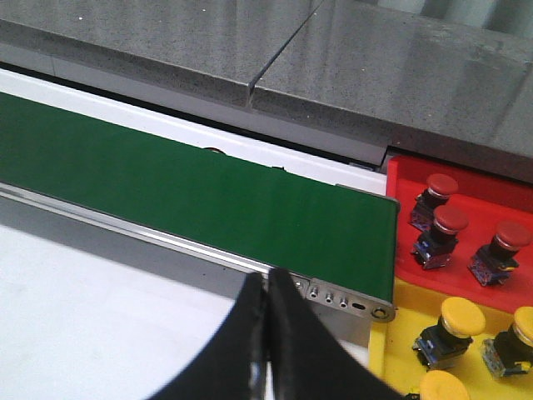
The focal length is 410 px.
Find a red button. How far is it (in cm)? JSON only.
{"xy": [441, 183], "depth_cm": 51.2}
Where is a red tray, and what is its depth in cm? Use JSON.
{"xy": [489, 199], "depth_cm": 61.8}
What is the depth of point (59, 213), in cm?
42.8
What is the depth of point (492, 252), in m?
0.47
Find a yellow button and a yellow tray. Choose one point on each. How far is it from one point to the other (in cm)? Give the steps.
Yellow button: at (463, 317), depth ≈ 36.0 cm
Yellow tray: at (395, 362), depth ≈ 40.3 cm
Difference across the image ≈ 7.4 cm
Depth difference = 40.3 - 36.0 = 4.3 cm
Total distance = √(difference across the image² + depth difference²) = √(7.4² + 4.3²) = 8.6 cm
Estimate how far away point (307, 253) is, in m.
0.41
